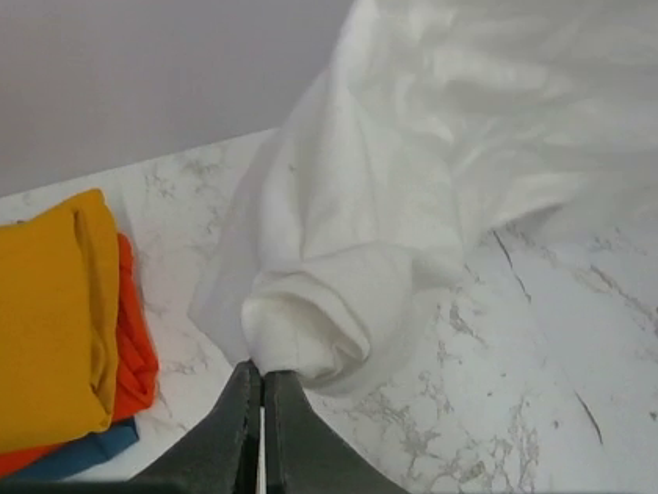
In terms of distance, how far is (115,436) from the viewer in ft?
1.60

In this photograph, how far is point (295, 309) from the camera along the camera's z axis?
0.15m

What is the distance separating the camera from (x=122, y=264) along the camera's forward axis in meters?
0.55

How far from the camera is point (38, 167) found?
61.1 cm

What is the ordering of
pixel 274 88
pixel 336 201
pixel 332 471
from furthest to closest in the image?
pixel 274 88
pixel 336 201
pixel 332 471

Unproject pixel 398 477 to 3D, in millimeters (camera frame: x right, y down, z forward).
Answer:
(58, 193, 507)

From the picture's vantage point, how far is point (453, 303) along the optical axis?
23.17 inches

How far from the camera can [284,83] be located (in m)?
0.64

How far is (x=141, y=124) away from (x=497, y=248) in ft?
1.23

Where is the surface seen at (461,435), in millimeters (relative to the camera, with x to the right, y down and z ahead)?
(113, 161, 527)

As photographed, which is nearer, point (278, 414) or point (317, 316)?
point (278, 414)

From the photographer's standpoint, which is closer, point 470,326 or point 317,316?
point 317,316

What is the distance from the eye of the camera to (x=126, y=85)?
0.56m

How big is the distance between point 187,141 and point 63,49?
0.17 metres

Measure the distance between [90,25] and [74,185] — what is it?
19.5 cm

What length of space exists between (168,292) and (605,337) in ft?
1.34

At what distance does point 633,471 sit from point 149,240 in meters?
0.48

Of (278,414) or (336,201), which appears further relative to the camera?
(336,201)

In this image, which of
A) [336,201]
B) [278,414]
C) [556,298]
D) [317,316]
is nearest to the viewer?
[278,414]

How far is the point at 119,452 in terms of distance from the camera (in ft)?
1.62

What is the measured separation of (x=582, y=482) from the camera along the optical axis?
51.2 cm

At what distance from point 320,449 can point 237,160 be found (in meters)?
0.59

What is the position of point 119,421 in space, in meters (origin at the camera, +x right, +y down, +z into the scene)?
(-0.179, 0.148, 0.501)
